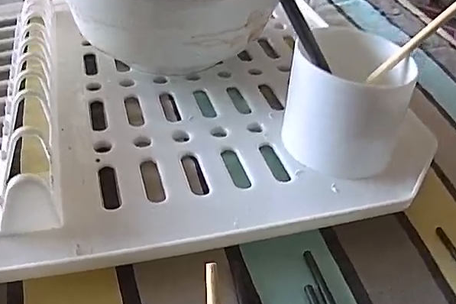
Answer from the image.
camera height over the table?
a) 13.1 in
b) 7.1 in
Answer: b
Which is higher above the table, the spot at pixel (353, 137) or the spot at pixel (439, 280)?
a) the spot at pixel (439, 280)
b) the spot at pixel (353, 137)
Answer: b
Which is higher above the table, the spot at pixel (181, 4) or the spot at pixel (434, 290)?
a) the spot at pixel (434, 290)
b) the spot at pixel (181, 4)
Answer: b
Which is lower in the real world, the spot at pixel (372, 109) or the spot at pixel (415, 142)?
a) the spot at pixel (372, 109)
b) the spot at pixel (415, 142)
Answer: b
